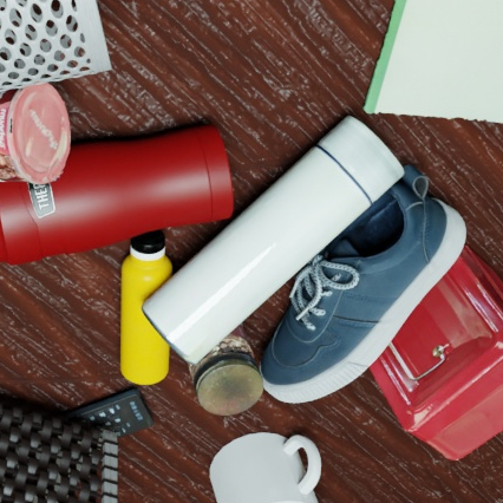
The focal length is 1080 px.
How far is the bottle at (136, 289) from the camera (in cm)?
92.6
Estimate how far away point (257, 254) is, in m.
0.83
